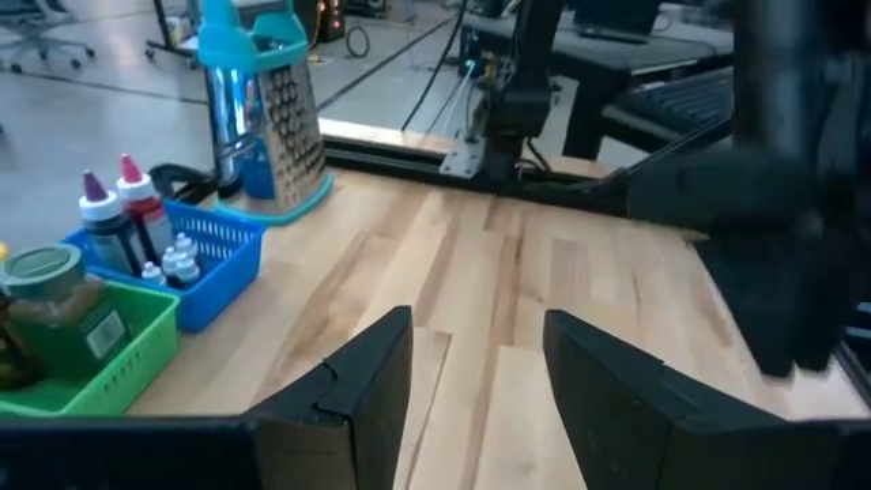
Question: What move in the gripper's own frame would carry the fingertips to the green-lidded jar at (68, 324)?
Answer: The gripper should go 26.2 cm left, 9.4 cm down and 16.3 cm forward.

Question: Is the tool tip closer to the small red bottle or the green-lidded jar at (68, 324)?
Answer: The closer one is the green-lidded jar.

